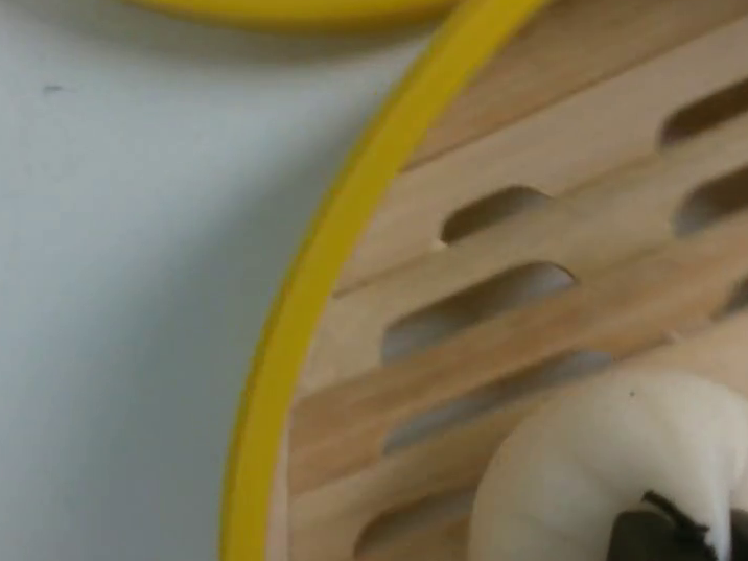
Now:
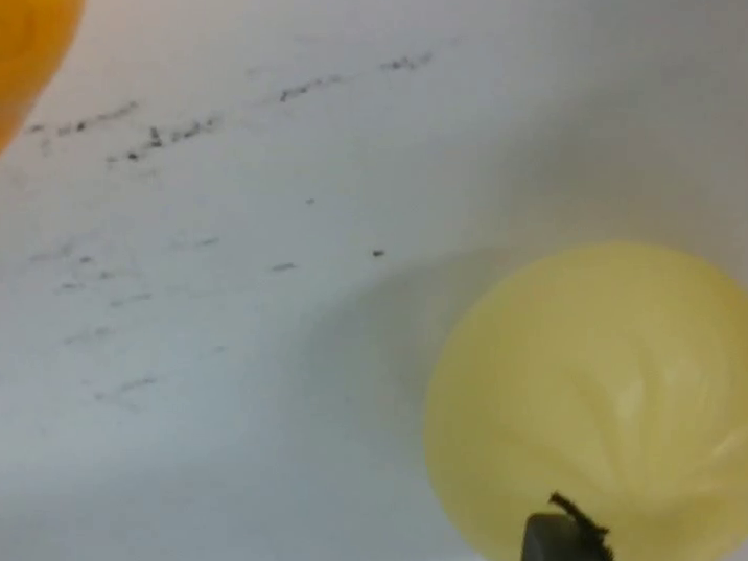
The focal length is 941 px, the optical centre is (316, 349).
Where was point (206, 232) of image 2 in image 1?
out of view
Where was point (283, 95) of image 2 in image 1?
out of view
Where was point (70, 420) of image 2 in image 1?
out of view
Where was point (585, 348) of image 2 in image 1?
out of view
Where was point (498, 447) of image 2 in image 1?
out of view
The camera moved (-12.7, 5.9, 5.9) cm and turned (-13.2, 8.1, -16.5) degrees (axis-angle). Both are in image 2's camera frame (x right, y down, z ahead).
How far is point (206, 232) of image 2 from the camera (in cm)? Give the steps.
Match in image 1: out of view, so can't triangulate
Depth ≈ 15.2 cm
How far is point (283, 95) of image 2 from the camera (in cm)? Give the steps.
Match in image 1: out of view, so can't triangulate
Depth ≈ 14.5 cm
